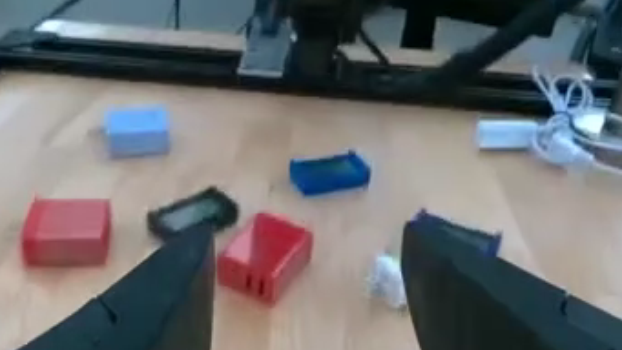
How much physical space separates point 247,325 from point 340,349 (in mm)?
59

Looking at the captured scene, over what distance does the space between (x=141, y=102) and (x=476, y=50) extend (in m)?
0.37

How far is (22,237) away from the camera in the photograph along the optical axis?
0.38m

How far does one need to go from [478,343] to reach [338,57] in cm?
61.4

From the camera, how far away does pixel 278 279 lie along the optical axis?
1.254 feet

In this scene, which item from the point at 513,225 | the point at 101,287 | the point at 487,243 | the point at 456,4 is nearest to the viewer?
the point at 101,287

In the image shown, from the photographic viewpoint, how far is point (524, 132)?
1.940 ft

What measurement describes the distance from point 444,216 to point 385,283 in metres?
0.12

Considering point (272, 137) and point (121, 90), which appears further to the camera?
point (121, 90)

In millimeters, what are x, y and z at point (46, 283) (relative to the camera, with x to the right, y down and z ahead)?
(-176, 72, 382)

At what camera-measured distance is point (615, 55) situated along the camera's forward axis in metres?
0.63

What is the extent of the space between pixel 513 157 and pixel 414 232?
1.683 ft

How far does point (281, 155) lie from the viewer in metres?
0.55

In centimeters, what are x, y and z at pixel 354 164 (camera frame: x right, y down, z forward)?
(3.7, -0.9, 52.3)

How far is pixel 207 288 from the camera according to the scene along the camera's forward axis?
0.309 ft

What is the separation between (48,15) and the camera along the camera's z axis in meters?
3.19

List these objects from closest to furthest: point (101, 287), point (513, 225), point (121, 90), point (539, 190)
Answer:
point (101, 287)
point (513, 225)
point (539, 190)
point (121, 90)

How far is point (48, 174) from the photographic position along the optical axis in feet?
1.60

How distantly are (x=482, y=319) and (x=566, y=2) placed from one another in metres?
0.62

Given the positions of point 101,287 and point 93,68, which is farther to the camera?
point 93,68

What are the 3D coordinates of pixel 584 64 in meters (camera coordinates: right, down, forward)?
(0.304, -0.125, 0.687)

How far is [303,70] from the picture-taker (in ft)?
2.18

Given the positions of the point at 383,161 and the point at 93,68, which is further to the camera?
the point at 93,68
